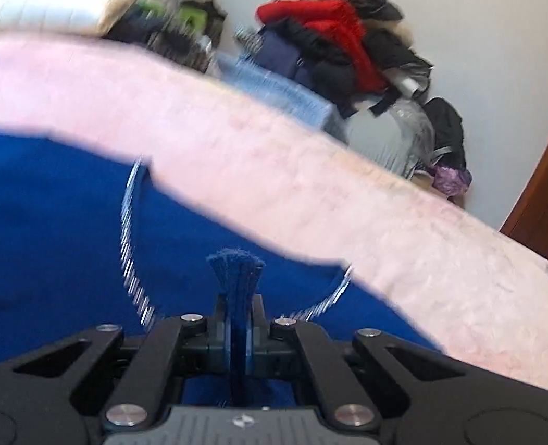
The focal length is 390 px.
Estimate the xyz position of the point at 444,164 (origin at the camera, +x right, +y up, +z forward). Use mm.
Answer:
(891, 291, 1869)

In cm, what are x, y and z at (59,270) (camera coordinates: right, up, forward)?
(-11.9, -2.7, 19.2)

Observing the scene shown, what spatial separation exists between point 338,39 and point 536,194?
1.443m

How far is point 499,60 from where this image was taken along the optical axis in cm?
181.0

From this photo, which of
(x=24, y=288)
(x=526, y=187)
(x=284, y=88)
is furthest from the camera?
(x=526, y=187)

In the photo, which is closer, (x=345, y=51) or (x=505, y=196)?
(x=345, y=51)

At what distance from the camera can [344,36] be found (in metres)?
1.555

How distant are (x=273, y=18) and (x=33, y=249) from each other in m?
1.883

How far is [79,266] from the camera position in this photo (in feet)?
0.661

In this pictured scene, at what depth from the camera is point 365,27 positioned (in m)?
1.682

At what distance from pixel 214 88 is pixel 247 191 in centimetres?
37.3

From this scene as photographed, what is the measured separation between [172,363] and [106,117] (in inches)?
15.05

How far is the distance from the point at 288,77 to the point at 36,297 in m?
1.577

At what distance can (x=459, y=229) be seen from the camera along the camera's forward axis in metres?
0.509

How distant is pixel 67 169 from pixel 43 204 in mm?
53

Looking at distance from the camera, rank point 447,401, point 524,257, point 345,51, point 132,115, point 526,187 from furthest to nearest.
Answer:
1. point 526,187
2. point 345,51
3. point 524,257
4. point 132,115
5. point 447,401

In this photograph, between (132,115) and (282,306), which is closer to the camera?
(282,306)

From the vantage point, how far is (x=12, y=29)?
0.586 meters

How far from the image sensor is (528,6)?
1616mm

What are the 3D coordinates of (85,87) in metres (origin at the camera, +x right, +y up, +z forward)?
(-0.244, 0.176, 0.442)

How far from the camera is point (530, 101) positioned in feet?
5.875

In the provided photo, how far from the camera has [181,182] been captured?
333mm

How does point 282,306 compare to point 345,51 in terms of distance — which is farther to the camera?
point 345,51
